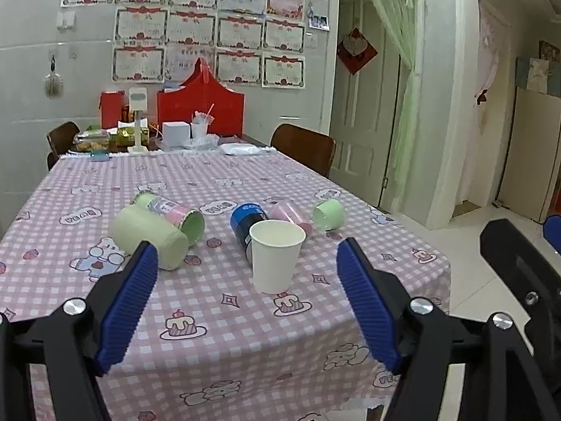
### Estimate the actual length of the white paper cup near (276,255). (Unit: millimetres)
Best guess, 102 mm.

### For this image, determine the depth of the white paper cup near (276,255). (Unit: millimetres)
Somewhere near 373 mm.

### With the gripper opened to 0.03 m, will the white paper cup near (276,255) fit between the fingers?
nope

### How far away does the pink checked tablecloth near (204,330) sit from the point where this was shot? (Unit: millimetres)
Around 325 mm.

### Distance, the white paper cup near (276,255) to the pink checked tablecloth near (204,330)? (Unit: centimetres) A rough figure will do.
About 13 cm, straight-line.

